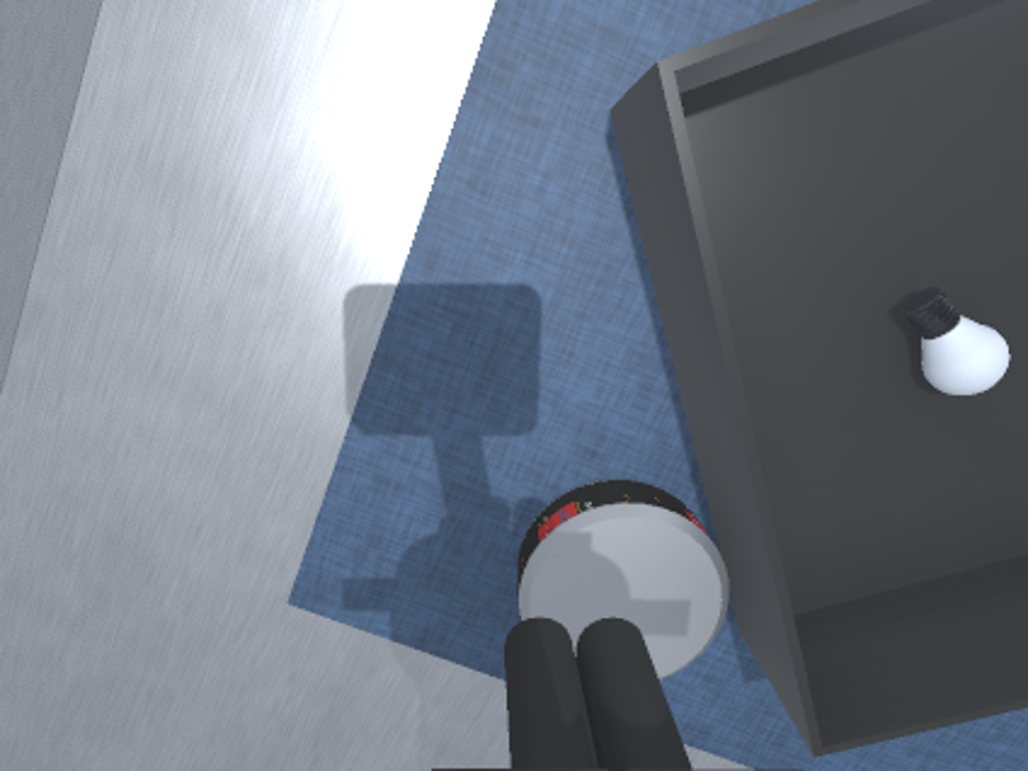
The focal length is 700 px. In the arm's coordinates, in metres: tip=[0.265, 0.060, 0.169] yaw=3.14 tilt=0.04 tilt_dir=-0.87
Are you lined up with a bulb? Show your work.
Bulb: pixel (956, 345)
Going straight down, the gripper lands at: (532, 415)
Offset right in the picture ≈ 0.151 m
Offset up in the picture ≈ 0.034 m
Picture right, in the arm's axes = (cos(yaw), sin(yaw)) = (cos(3.14), sin(3.14)) = (-1.000, 0.002)
Picture up, in the arm's axes = (-sin(yaw), cos(yaw)) = (-0.002, -1.000)
Move = offset right × picture right + offset up × picture up = 0.151 × (-1.000, 0.002) + 0.034 × (-0.002, -1.000) = (-0.151, -0.034) m
Goal = tip + move = (0.265, 0.060) + (-0.151, -0.034) = (0.114, 0.026) m
Length of the move = √((-0.151)² + (-0.034)²) = 0.155 m
Lined up (within 0.02 m)? 0.155 ≥ 0.02, so no
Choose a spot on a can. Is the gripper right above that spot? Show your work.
Can: pixel (626, 568)
Going straight down, the gripper lands at: (532, 415)
Offset right in the picture ≈ 0.037 m
Offset up in the picture ≈ -0.053 m
Picture right, in the arm's axes = (cos(yaw), sin(yaw)) = (cos(3.14), sin(3.14)) = (-1.000, 0.002)
Picture up, in the arm's axes = (-sin(yaw), cos(yaw)) = (-0.002, -1.000)
Move = offset right × picture right + offset up × picture up = 0.037 × (-1.000, 0.002) + (-0.053) × (-0.002, -1.000) = (-0.037, 0.053) m
Goal = tip + move = (0.265, 0.060) + (-0.037, 0.053) = (0.228, 0.113) m
Length of the move = √((-0.037)² + 0.053²) = 0.065 m
Lined up (within 0.02 m)? 0.065 ≥ 0.02, so no
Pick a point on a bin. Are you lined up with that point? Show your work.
Bin: pixel (840, 393)
Going straight down, the gripper lands at: (532, 415)
Offset right in the picture ≈ 0.124 m
Offset up in the picture ≈ 0.011 m
Picture right, in the arm's axes = (cos(yaw), sin(yaw)) = (cos(3.14), sin(3.14)) = (-1.000, 0.002)
Picture up, in the arm's axes = (-sin(yaw), cos(yaw)) = (-0.002, -1.000)
Move = offset right × picture right + offset up × picture up = 0.124 × (-1.000, 0.002) + 0.011 × (-0.002, -1.000) = (-0.124, -0.011) m
Goal = tip + move = (0.265, 0.060) + (-0.124, -0.011) = (0.141, 0.049) m
Length of the move = √((-0.124)² + (-0.011)²) = 0.124 m
Lined up (within 0.02 m)? 0.124 ≥ 0.02, so no
